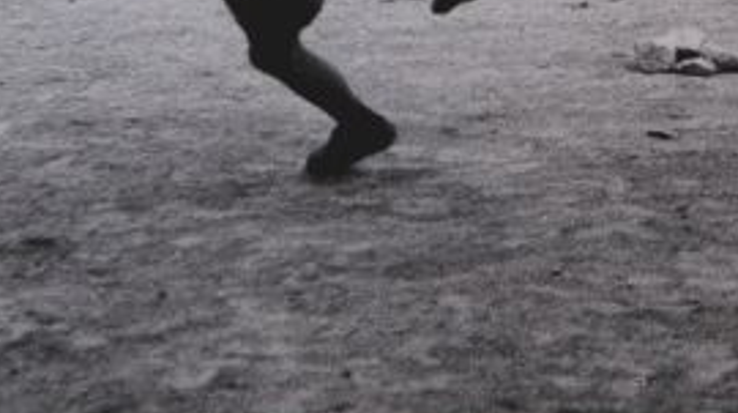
Is the boy's shoe near [351, 146] small enough across to fit a 0.18 m opening? (yes/no)
Answer:
yes
Guess the length of the boy's shoe near [351, 146]. (Unit: m)
Answer:
The longest side of the boy's shoe near [351, 146] is approximately 0.2 m.
At what distance from the camera does the boy's shoe near [351, 146] appear? (Unit: m)
Answer:
The distance between the lens and the boy's shoe near [351, 146] is 4.5 m.
